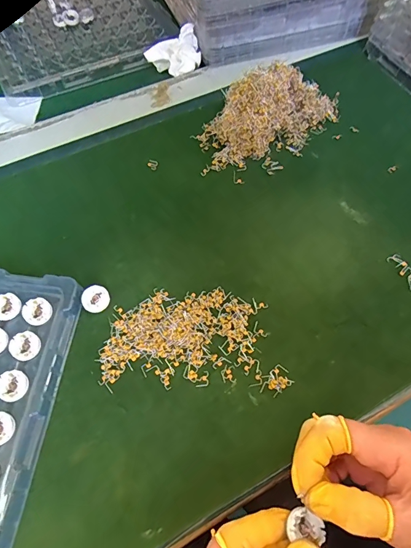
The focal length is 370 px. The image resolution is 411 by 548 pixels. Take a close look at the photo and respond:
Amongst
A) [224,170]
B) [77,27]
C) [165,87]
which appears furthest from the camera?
[77,27]

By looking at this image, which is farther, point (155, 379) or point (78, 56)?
point (78, 56)

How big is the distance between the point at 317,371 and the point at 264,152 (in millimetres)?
244

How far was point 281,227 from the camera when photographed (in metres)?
0.37

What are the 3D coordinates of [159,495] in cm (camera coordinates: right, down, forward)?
(-3.3, 15.9, 26.0)

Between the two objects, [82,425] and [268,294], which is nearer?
[82,425]

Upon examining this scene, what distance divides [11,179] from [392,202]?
1.325 feet

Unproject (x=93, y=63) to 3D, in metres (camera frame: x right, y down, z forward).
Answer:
(-0.150, -0.282, 0.499)

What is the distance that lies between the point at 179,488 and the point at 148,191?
0.28 metres

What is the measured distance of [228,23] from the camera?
0.46 m

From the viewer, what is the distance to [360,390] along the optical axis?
0.972 feet

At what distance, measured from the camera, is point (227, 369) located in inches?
11.90

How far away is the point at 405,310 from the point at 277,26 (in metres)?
0.39

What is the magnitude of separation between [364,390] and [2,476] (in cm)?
27.9

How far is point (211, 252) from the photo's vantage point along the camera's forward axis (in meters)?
0.36

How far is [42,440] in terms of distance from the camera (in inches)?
10.66

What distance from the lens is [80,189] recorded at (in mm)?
385

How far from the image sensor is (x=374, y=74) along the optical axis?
0.49 metres

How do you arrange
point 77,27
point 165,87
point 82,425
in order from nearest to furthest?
point 82,425, point 165,87, point 77,27

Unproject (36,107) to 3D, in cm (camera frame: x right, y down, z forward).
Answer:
(-20.9, -20.5, 45.7)

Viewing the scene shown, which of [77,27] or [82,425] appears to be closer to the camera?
[82,425]

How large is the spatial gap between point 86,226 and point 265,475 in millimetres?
272

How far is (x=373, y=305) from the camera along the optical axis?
0.34 metres
